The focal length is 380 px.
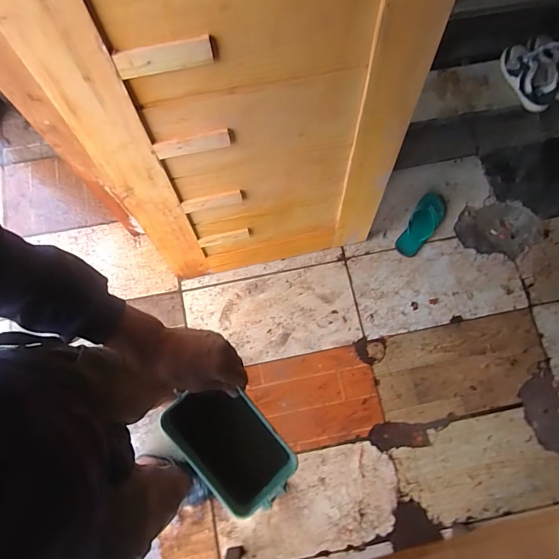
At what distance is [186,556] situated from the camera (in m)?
1.19

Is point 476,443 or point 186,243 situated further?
point 476,443

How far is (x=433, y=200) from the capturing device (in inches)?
55.25

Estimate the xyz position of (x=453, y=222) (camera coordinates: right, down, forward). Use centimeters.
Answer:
(64.8, -21.3, 143.2)

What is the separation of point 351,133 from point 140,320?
2.136 feet

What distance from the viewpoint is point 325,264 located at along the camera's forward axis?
55.40 inches

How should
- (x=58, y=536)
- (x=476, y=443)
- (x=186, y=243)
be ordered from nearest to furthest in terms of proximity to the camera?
(x=58, y=536) < (x=186, y=243) < (x=476, y=443)

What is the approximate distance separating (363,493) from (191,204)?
104.7 centimetres

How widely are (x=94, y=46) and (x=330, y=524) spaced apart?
4.508 ft

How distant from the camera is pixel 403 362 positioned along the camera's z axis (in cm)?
132.6

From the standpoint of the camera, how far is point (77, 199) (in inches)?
56.26

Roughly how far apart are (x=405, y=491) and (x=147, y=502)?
904 millimetres

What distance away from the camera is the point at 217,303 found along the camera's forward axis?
1.36 metres

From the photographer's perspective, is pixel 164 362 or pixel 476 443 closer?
pixel 164 362

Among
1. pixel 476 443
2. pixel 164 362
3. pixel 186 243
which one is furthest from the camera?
pixel 476 443

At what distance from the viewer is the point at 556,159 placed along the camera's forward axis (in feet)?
4.71

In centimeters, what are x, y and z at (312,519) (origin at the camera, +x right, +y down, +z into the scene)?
(10.4, 77.1, 122.5)

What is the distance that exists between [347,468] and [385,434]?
0.551 ft

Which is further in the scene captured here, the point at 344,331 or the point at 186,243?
the point at 344,331

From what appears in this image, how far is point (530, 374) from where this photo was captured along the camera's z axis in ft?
4.28

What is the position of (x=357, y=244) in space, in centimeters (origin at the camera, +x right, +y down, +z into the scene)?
(28.5, -13.0, 141.4)

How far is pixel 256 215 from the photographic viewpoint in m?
1.11

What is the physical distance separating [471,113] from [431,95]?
5.74 inches
